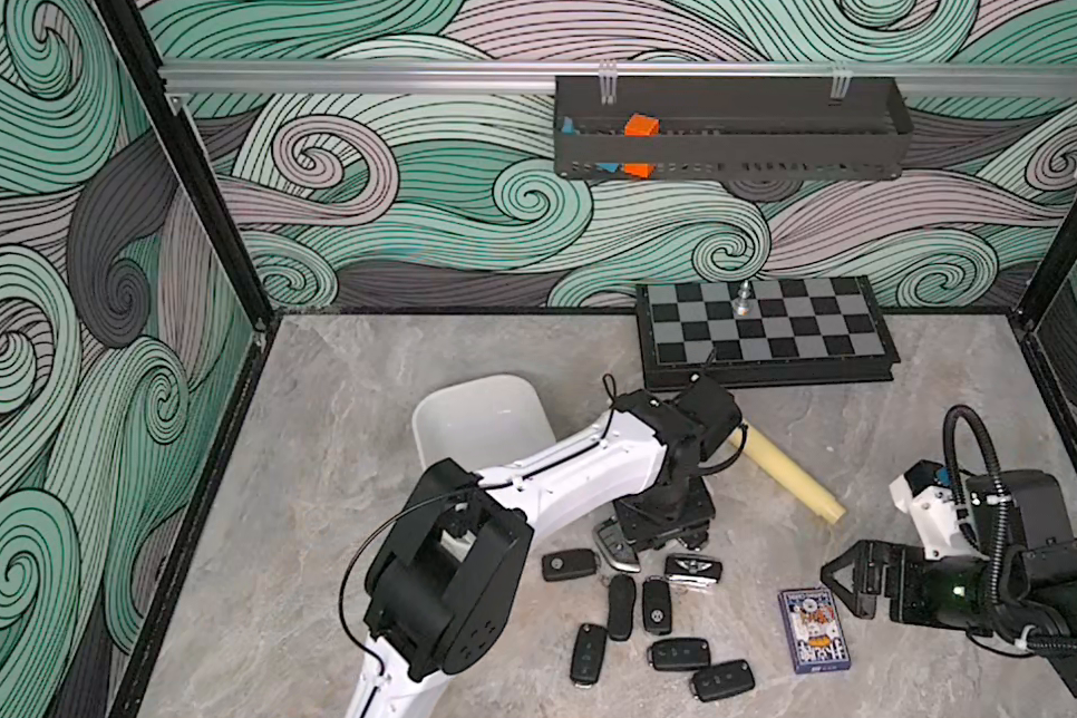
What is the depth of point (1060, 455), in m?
1.077
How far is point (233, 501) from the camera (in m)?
1.026
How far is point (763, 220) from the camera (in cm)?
116.5
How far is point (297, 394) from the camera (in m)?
1.142
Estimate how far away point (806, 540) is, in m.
0.990
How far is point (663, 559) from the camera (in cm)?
96.6
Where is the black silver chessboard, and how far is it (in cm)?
(716, 332), 116.3 cm
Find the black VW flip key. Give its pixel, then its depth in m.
(659, 602), 0.925 m
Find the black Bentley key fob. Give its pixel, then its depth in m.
(681, 568), 0.952 m
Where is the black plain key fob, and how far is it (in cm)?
(622, 588), 93.6 cm
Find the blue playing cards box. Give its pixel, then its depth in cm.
(811, 615), 90.3 cm
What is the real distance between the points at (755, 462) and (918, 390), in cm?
28.0
